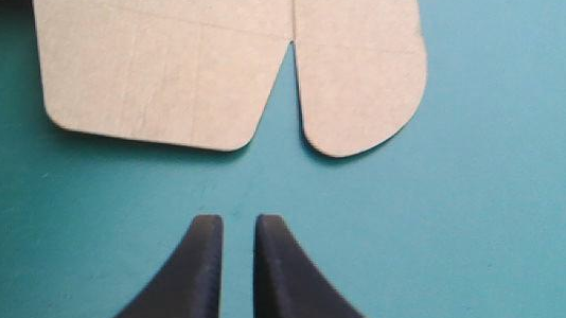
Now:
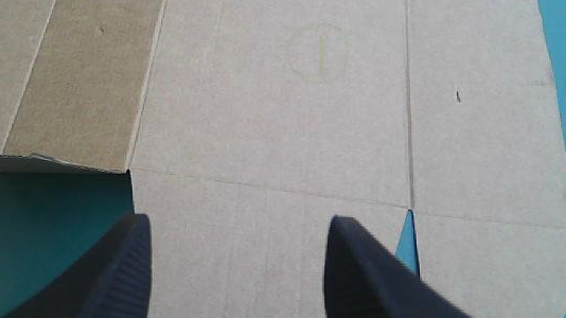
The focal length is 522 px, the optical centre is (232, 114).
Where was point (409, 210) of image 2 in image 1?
[291, 41]
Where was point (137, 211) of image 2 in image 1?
[39, 23]
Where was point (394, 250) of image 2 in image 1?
[278, 68]
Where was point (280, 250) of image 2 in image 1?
[177, 62]
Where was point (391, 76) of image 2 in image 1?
out of view
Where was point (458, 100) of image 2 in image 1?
out of view
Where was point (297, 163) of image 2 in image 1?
[194, 0]
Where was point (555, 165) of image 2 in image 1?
[409, 12]
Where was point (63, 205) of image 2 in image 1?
out of view
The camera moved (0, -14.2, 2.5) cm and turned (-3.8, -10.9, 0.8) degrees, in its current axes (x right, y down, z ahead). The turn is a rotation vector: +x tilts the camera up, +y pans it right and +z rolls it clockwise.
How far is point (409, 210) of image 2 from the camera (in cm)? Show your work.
Match in image 1: (291, 41)
Lens distortion: small
Corrected for the turn = (291, 41) rotated by (3.8, 10.9, -0.8) degrees = (395, 0)
Shift in y = 0 − 210 = -210 px
Pixels from centre = 0 − 114 = -114 px
Depth = (focal length × move down − pixels from centre × move ahead) ÷ shift = (522 × (-14.2) − (-114) × 2.5) ÷ (-210) = (-7412.4 − (-285)) ÷ (-210) = -7127.4 ÷ (-210) = 33.9 cm
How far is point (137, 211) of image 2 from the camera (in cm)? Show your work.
Match in image 1: (39, 23)
Lens distortion: small
Corrected for the turn = (39, 23) rotated by (3.8, 10.9, -0.8) degrees = (143, -6)
Shift in y = -6 − 211 = -217 px
Pixels from centre = -6 − 114 = -120 px
Depth = (focal length × move down − pixels from centre × move ahead) ÷ shift = (522 × (-14.2) − (-120) × 2.5) ÷ (-217) = (-7412.4 − (-300)) ÷ (-217) = -7112.4 ÷ (-217) = 32.8 cm
